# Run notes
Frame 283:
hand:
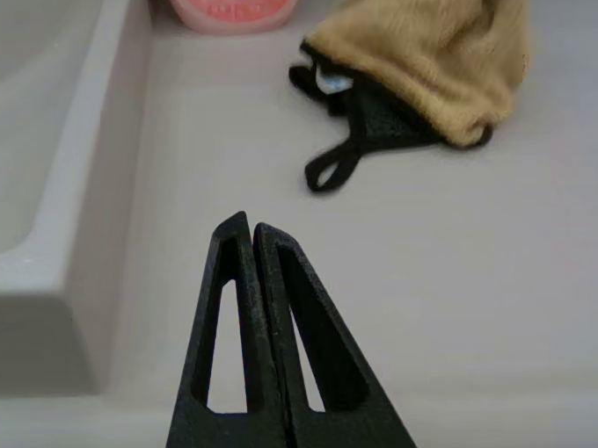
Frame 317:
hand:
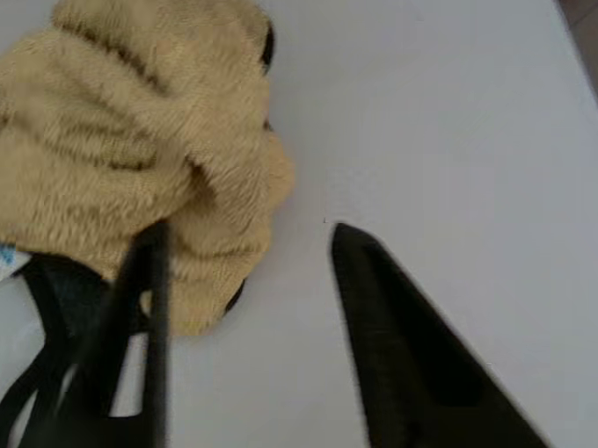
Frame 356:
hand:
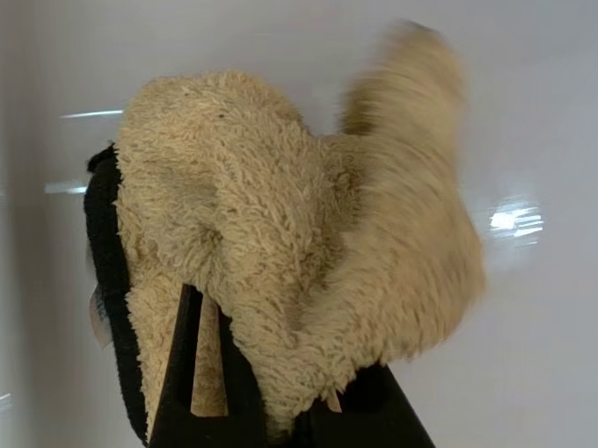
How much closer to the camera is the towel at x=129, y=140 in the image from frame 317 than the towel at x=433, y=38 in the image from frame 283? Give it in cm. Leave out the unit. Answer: 16.0
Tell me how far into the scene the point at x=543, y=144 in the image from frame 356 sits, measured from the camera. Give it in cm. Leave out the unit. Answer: 26.4
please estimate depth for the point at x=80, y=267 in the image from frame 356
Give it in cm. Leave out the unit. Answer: 25.6
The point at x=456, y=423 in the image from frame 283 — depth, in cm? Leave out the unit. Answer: 20.3
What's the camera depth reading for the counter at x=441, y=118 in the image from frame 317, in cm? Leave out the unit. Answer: 27.0
